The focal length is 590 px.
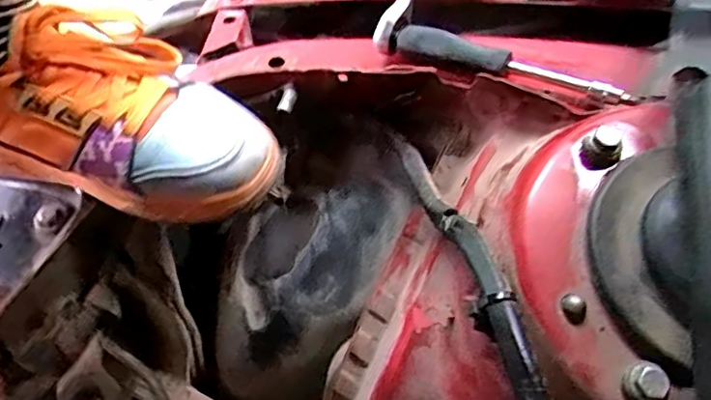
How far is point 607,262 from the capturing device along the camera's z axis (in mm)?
288

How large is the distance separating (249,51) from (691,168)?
365 millimetres

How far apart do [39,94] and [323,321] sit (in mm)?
269

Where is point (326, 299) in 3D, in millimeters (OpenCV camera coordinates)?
(-24, 82, 486)

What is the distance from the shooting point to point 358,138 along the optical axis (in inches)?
19.20

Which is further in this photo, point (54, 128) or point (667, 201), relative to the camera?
point (54, 128)

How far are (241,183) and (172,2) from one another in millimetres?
332

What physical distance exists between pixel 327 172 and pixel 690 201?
296 mm

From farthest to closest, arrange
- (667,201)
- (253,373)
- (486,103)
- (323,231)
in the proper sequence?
(253,373) > (323,231) > (486,103) > (667,201)

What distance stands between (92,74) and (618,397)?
357 mm

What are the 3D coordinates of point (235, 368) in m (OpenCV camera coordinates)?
(-0.116, 0.162, 0.567)

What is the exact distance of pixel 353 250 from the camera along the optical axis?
1.557 ft

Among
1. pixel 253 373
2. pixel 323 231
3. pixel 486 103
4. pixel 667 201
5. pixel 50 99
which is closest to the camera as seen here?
pixel 667 201

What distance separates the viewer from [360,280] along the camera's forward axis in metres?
0.47

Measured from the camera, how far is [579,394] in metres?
0.28

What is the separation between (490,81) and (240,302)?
0.31m

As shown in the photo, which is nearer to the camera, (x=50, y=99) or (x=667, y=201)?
(x=667, y=201)

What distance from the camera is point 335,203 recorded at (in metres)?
0.49

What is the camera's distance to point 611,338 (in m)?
0.28

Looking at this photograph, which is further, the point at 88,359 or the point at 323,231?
the point at 323,231

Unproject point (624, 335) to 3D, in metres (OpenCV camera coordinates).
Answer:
(0.126, 0.064, 0.276)

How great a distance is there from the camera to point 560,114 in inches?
14.32

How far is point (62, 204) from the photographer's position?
451 millimetres
